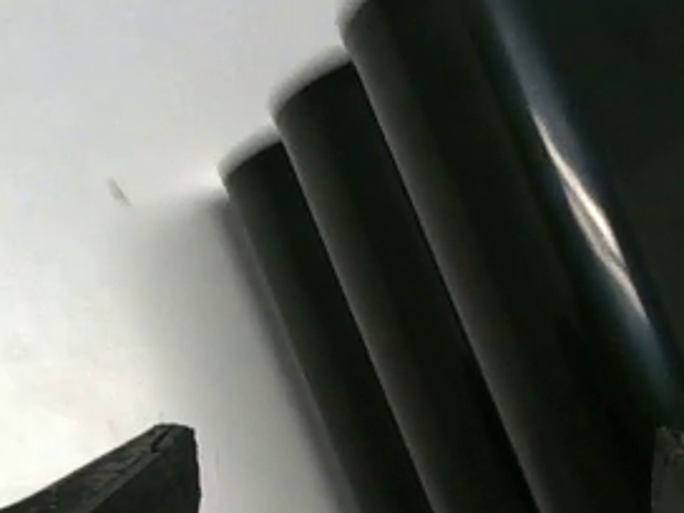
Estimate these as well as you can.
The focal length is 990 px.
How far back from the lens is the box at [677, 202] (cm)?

It's 25.6 centimeters away.

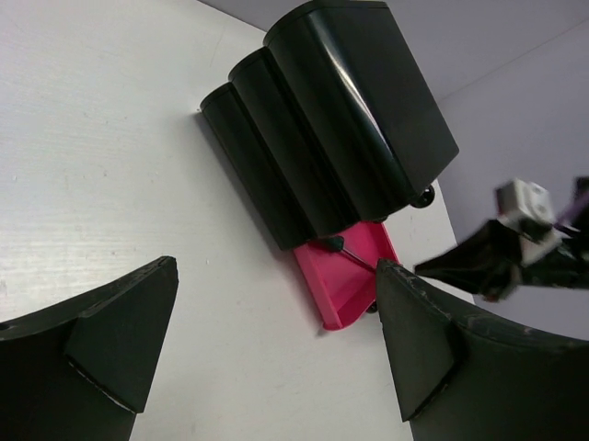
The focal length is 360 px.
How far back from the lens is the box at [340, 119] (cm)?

It's 30.7 centimeters away.

